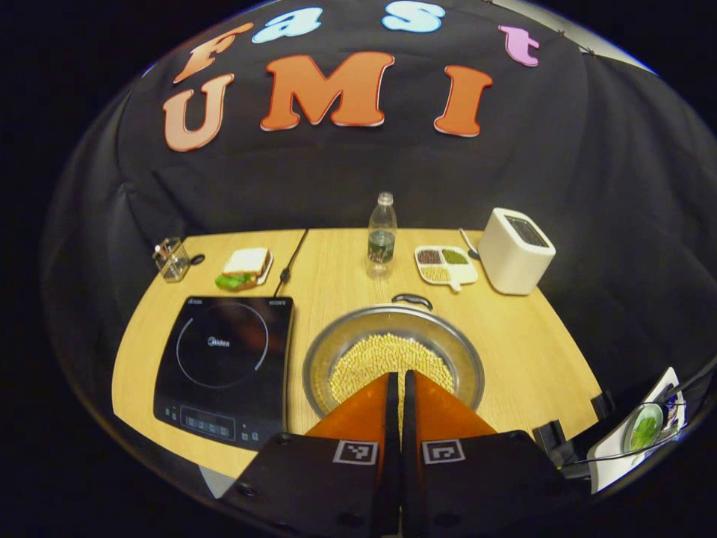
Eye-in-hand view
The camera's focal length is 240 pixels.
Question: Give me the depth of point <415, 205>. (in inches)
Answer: 27.8 inches.

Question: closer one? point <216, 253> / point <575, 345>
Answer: Point <575, 345>.

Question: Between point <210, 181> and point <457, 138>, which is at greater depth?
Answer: Point <210, 181>.

